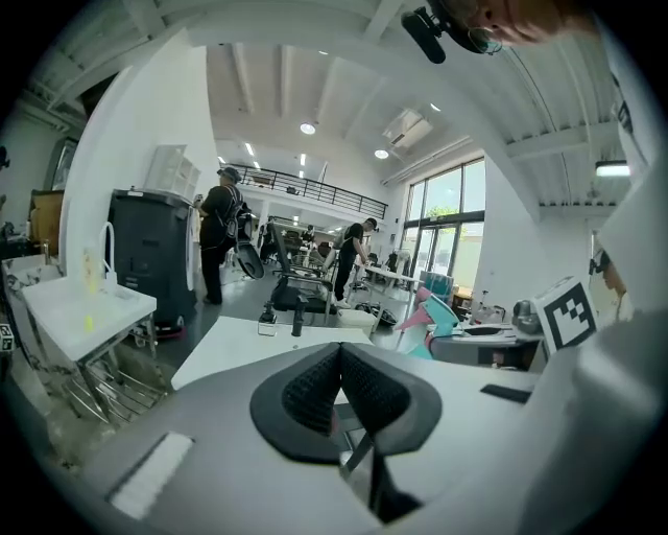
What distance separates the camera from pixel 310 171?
5.707 m

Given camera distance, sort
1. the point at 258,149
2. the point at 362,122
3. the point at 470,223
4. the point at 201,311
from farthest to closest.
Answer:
1. the point at 258,149
2. the point at 362,122
3. the point at 470,223
4. the point at 201,311

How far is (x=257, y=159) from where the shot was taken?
16.770ft

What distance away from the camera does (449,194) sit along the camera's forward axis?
4.091m

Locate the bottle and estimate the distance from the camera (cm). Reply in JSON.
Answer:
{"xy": [433, 317], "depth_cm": 18.5}

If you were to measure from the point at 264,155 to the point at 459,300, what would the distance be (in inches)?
311.50

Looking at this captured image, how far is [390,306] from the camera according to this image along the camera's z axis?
3.101m

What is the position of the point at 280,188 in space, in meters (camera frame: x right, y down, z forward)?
(-2.131, -2.985, 5.527)

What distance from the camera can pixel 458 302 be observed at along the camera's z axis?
3.087 m

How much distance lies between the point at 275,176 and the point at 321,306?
6.022 meters

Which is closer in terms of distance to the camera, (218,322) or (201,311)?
(218,322)

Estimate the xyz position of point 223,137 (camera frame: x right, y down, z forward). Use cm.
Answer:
(-434.2, -501.0, 432.8)

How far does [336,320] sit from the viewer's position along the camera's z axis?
1.195 metres

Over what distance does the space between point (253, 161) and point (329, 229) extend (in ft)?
13.563

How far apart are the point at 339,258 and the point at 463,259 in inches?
138.90

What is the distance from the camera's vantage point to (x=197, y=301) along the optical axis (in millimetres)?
1445

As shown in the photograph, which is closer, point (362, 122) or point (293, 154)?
point (362, 122)

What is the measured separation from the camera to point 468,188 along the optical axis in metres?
3.447
